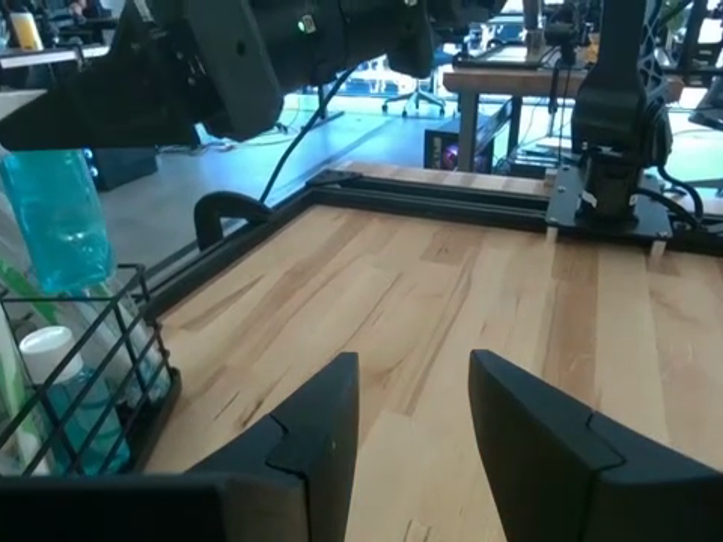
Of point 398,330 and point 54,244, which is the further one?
point 398,330

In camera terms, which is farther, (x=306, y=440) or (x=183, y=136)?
(x=183, y=136)

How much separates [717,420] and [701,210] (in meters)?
0.295

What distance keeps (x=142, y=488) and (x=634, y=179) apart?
570 mm

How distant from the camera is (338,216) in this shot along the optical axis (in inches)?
24.47

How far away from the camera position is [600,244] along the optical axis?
0.525 metres

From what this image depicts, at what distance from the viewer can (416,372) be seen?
0.358 meters

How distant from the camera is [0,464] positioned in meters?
0.197

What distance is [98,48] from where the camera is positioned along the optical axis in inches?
123.23

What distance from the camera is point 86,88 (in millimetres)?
202

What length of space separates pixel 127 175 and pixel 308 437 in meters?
3.576

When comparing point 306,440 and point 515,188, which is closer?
point 306,440

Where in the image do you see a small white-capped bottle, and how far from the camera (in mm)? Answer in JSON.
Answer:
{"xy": [47, 362], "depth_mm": 230}

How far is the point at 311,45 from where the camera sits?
23.4cm

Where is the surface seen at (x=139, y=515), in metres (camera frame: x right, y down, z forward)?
(-0.016, 0.018, 0.035)

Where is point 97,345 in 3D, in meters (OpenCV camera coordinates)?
(-0.143, 0.040, 0.266)

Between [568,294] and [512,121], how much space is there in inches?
91.44

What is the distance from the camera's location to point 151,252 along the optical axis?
2.349 m
